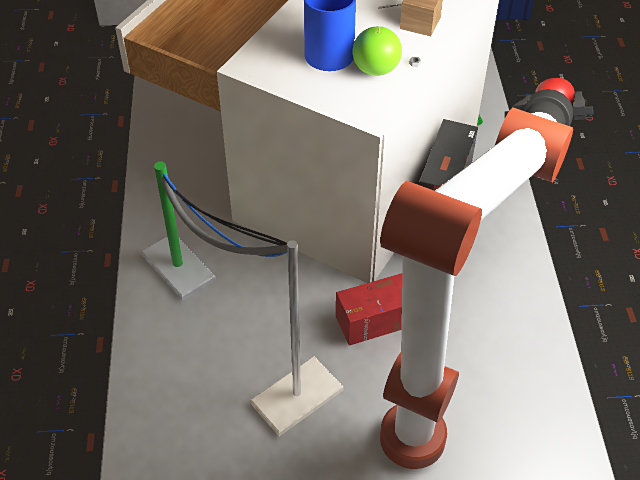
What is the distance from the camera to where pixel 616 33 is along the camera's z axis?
10.394ft

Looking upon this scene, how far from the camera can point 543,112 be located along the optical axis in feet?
4.323

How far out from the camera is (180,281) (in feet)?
5.381

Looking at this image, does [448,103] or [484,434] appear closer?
[484,434]

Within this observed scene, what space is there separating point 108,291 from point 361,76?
1.247 m

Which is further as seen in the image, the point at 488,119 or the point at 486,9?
the point at 488,119

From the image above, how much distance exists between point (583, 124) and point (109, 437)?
6.321 feet

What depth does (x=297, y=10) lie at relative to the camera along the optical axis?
5.168 feet

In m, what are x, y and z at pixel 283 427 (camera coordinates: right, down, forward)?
(-0.056, 0.288, 1.461)

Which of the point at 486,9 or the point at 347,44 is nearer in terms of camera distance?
the point at 347,44

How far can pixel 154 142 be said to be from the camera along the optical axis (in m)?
1.878

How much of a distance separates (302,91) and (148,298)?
46.2 cm

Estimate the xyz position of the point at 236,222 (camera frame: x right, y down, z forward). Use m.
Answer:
(-0.153, -0.032, 1.745)

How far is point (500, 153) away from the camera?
1140mm

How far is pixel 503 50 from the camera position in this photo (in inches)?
122.48

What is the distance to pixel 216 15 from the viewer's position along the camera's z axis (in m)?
1.743

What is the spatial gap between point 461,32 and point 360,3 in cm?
17.8
